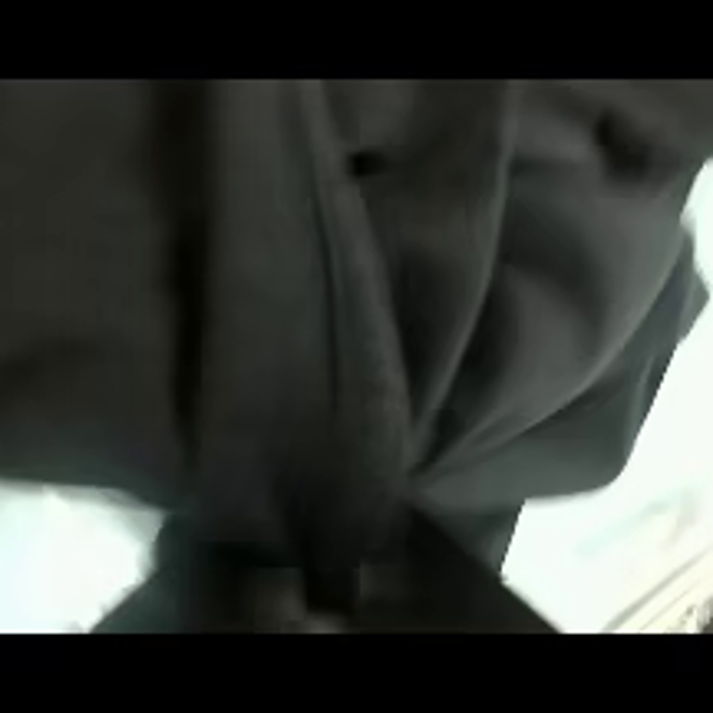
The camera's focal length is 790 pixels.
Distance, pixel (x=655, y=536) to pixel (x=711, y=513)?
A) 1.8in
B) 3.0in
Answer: B
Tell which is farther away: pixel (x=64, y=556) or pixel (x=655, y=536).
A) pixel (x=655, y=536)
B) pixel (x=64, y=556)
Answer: A
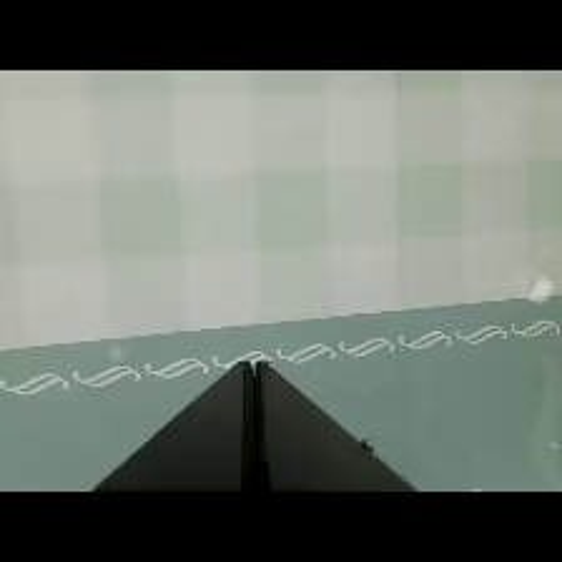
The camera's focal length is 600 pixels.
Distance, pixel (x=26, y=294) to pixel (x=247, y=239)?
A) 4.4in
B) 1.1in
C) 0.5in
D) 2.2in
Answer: A
